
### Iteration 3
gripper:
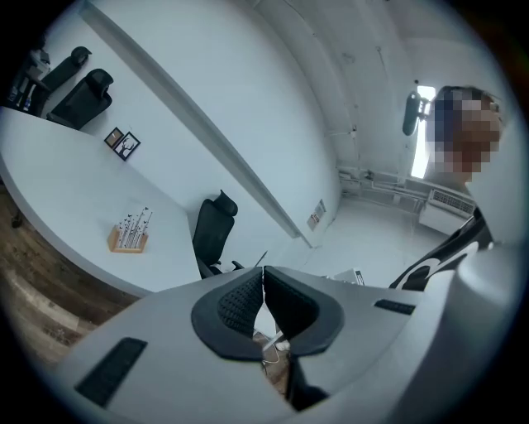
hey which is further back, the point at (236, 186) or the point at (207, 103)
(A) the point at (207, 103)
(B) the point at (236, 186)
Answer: B
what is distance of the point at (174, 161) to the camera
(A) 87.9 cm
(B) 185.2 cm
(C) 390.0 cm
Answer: A
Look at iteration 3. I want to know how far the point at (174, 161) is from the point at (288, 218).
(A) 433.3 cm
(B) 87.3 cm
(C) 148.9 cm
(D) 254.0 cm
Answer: C

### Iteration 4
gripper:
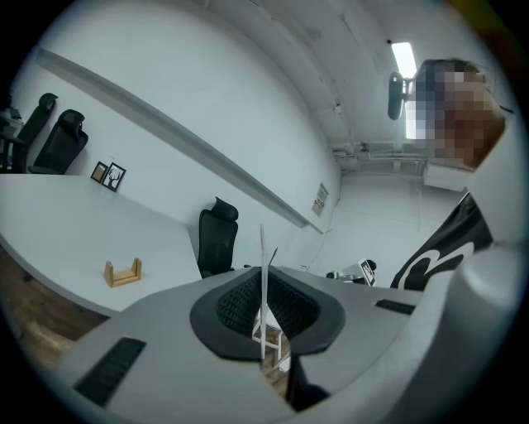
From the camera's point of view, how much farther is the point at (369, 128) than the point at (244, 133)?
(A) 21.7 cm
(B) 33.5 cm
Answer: B
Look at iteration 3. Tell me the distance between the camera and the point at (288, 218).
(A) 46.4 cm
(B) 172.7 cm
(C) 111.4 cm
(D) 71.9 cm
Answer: B
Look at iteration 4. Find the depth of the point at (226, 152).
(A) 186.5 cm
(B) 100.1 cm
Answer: B
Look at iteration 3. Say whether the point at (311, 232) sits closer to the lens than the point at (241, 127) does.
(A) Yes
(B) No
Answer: B
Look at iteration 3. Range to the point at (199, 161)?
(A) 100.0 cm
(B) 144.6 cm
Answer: A
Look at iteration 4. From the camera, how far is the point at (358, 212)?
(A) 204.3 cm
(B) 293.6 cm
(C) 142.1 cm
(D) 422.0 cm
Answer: A
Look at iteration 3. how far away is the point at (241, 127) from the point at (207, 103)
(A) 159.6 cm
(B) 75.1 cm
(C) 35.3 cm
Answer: C
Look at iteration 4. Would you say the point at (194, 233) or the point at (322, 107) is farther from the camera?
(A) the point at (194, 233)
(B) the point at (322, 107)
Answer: B
